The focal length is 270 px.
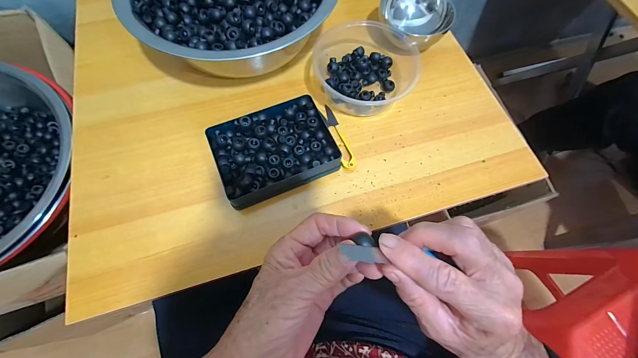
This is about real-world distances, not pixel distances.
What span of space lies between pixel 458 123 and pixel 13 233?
2.004 ft

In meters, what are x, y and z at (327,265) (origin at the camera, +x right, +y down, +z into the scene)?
(0.006, 0.063, 0.200)

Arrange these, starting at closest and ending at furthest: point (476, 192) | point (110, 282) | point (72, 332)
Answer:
point (110, 282)
point (476, 192)
point (72, 332)

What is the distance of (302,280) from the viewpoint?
0.193 metres

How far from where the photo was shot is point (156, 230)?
326mm

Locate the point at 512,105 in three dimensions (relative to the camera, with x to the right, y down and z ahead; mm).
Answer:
(731, -279, 1038)

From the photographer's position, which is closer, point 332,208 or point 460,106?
point 332,208

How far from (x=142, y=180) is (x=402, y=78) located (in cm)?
39.3

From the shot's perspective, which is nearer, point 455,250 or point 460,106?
point 455,250

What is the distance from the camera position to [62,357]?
66.8 centimetres

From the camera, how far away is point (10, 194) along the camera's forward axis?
390mm

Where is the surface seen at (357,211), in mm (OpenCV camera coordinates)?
(48, 40, 341)

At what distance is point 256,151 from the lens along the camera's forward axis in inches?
13.74

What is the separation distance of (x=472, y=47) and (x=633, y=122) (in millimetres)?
615

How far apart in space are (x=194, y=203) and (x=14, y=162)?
0.303 meters

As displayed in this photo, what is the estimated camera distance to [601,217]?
2.660 ft

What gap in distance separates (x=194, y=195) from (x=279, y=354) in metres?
0.228

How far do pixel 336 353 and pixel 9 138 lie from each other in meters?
0.571

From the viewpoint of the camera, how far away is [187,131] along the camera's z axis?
0.375m

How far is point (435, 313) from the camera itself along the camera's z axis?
19.1cm

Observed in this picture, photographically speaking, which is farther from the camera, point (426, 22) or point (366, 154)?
point (426, 22)

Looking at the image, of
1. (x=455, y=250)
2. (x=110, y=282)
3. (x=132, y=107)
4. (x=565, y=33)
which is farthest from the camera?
(x=565, y=33)

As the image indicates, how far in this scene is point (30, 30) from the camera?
485mm
